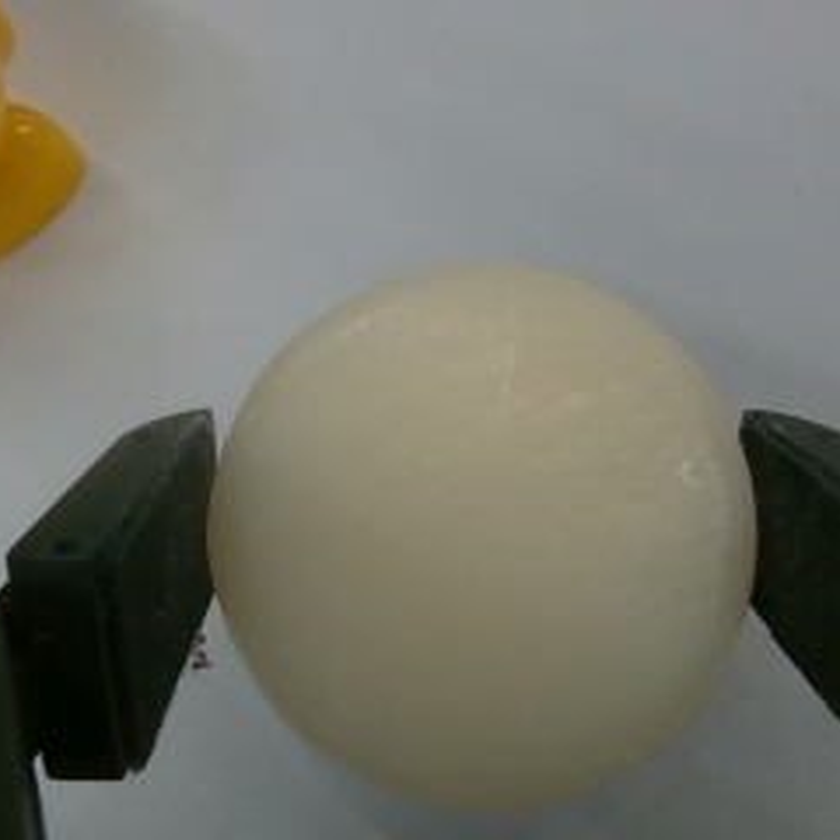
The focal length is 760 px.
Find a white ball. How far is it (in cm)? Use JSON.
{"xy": [484, 526], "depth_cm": 7.7}
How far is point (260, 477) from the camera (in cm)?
8.3
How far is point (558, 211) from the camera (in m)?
0.159
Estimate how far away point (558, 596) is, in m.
0.076
